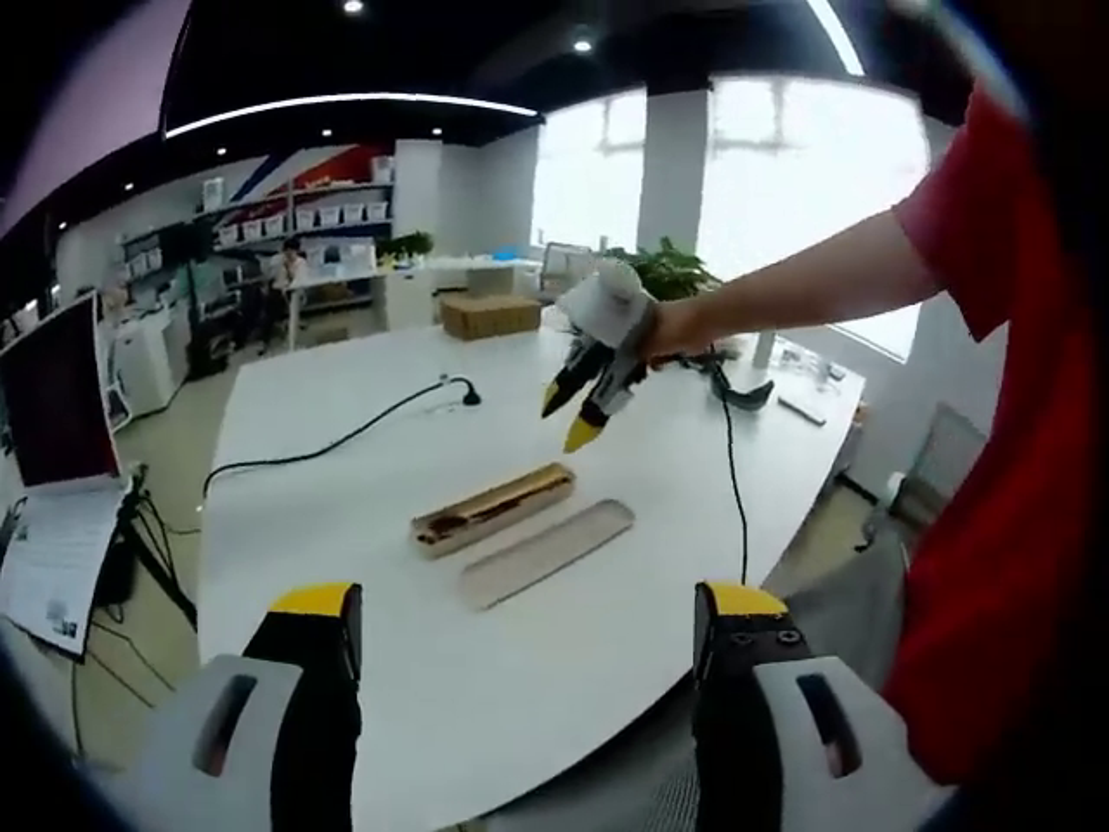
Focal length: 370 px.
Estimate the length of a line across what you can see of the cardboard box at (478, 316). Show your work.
Real size ≈ 32.3 cm
Endpoints: (442, 316), (539, 316)
Size in the image = 539 - 442 = 97 px
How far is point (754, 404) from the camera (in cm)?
80.0
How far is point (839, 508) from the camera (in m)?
1.578
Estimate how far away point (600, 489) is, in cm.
52.8
